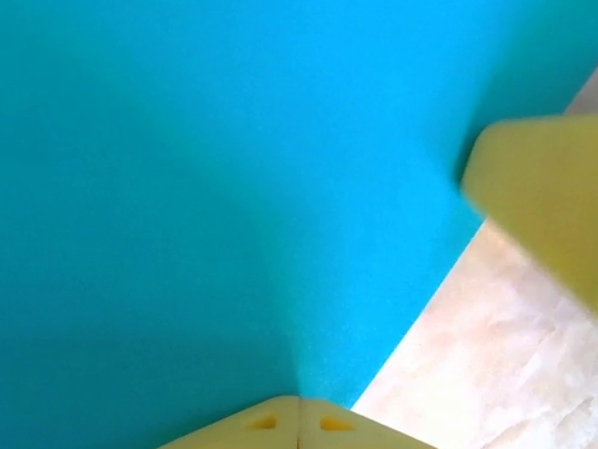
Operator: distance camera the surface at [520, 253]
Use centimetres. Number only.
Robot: 11.8
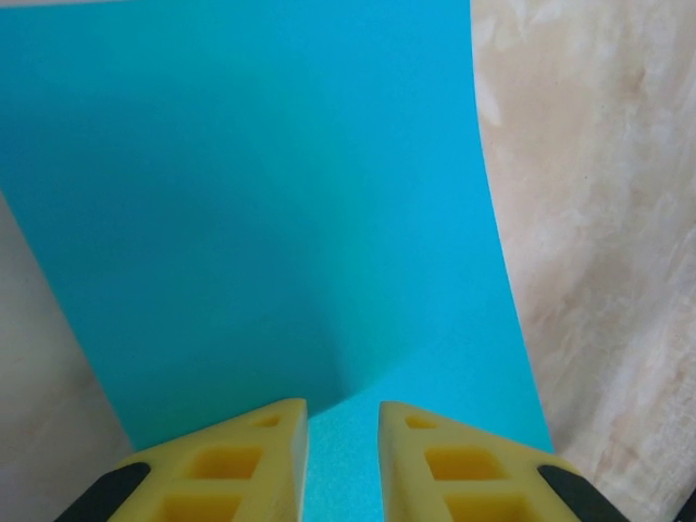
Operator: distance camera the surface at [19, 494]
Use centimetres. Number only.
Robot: 6.6
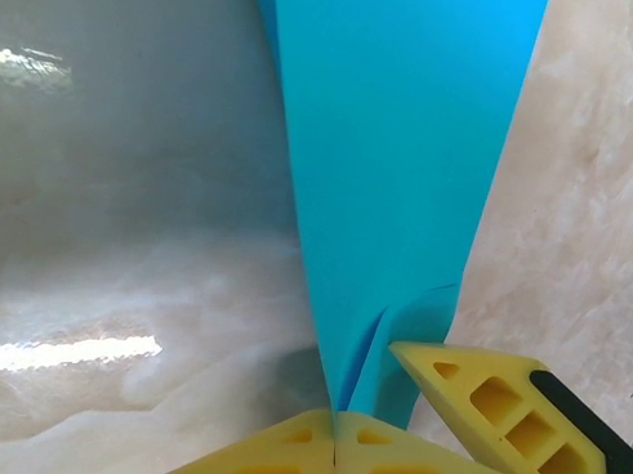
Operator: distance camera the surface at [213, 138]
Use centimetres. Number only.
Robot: 11.0
